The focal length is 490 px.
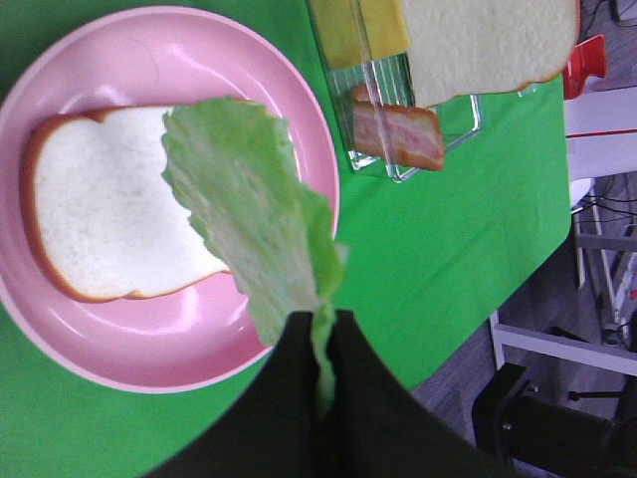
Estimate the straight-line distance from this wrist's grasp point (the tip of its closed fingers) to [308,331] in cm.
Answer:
1.8

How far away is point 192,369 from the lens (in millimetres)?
280

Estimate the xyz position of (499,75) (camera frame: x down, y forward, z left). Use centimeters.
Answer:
(-11.2, 39.1, -14.4)

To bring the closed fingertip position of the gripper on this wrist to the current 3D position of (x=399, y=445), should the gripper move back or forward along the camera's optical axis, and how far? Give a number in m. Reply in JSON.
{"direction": "back", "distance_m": 0.055}

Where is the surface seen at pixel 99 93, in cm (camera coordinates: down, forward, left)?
(-6.3, 25.0, 11.0)

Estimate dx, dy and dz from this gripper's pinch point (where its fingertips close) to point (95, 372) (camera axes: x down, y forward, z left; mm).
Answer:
(42, 115, 105)

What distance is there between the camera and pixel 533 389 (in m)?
0.574

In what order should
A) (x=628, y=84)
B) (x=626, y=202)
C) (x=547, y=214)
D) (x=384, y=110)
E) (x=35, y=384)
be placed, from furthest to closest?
(x=626, y=202) → (x=628, y=84) → (x=547, y=214) → (x=384, y=110) → (x=35, y=384)

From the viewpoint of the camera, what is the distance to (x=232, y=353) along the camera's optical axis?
0.984 ft

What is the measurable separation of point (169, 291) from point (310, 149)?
0.438 ft

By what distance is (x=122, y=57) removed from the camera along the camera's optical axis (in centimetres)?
25.2

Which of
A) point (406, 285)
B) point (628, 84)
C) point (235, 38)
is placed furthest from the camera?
point (628, 84)

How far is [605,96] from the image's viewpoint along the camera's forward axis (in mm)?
1741

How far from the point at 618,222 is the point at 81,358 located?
3531 millimetres

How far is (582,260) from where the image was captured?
2815 mm

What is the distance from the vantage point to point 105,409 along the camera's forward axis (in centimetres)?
27.0

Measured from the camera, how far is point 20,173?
225mm

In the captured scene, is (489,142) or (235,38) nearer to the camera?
(235,38)

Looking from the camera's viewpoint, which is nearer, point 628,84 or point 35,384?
point 35,384

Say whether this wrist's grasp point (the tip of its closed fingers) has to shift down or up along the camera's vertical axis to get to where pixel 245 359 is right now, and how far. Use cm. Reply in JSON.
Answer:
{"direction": "down", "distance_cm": 5.4}

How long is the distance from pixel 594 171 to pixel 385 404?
203.3 centimetres

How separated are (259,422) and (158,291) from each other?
0.673ft

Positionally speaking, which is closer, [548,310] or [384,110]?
[384,110]

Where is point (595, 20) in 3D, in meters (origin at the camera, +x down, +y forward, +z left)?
(-1.119, 2.816, -1.584)

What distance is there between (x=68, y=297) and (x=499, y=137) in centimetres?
47.9

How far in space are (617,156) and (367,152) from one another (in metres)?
1.742

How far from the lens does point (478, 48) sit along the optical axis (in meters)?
0.392
